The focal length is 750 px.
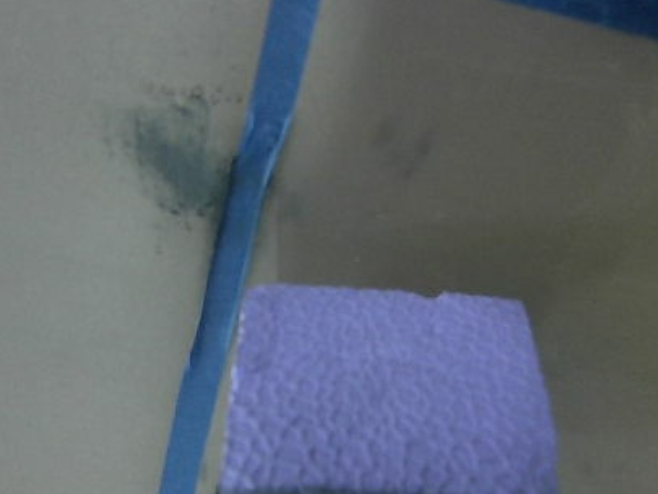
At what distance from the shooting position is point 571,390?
0.676ft

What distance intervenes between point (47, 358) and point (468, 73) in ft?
0.414

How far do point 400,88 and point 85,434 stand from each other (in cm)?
12.5

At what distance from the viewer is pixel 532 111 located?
0.171 meters

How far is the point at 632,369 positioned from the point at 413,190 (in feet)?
0.269

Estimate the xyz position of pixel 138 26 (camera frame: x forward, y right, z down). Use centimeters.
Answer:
(15.8, -4.0, -4.7)

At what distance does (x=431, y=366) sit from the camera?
0.135m

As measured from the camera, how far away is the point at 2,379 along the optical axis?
0.642 ft

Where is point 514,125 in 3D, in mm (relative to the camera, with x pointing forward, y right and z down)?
(172, 42, -28)

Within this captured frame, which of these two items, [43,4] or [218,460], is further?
[218,460]

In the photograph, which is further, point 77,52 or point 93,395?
point 93,395

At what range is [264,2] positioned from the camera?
15.7 cm

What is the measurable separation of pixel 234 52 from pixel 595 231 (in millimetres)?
96

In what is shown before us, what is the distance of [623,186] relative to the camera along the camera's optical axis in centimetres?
18.0

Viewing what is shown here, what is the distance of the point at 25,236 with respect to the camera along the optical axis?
0.584 ft

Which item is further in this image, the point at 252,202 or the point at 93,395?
the point at 93,395

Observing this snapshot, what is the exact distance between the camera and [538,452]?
12.2 cm
